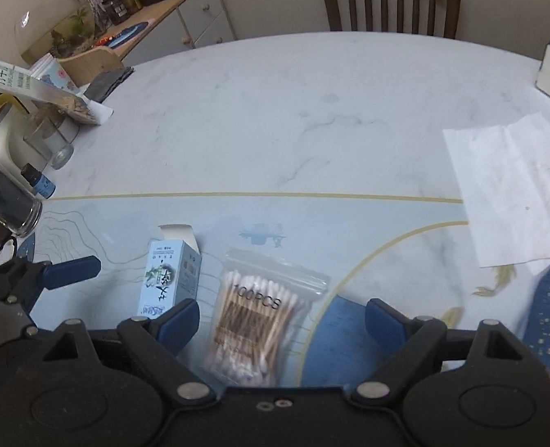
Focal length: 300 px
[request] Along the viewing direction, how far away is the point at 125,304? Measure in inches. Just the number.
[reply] 9.4
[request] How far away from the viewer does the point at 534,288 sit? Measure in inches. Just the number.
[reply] 6.5
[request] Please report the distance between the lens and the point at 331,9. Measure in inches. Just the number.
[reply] 32.5
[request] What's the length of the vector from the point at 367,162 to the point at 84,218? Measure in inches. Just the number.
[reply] 12.3
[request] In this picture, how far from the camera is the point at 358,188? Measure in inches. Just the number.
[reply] 9.6
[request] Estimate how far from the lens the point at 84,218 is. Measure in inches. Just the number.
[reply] 12.2
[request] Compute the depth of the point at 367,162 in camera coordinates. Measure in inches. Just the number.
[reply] 10.1
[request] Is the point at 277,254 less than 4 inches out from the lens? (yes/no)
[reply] no
